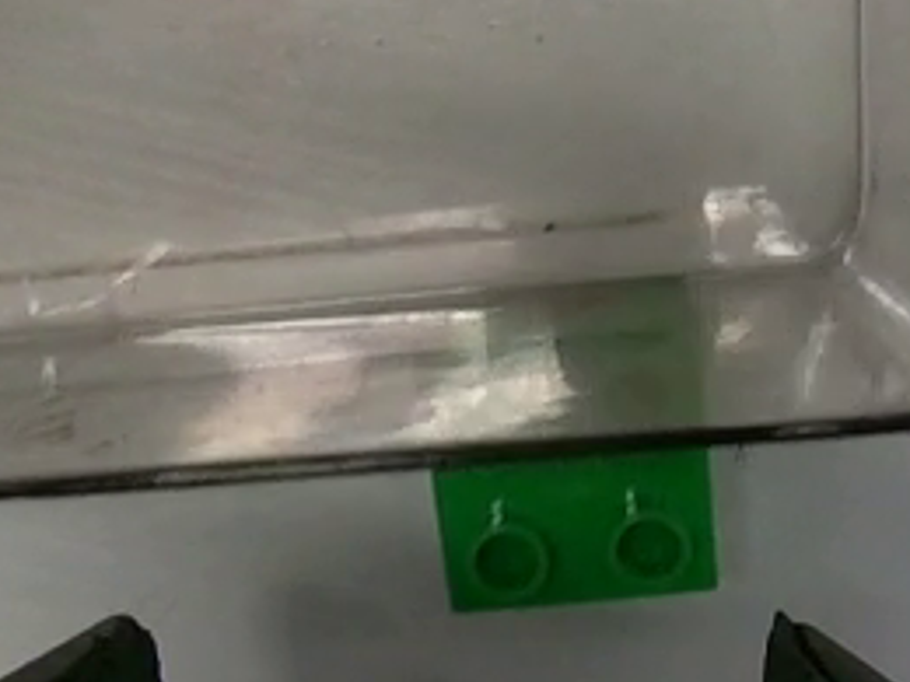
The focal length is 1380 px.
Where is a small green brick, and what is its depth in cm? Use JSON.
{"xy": [572, 529], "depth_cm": 15.5}
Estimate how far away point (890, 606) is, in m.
0.18
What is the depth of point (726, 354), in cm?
16.4
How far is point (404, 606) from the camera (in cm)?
17.9
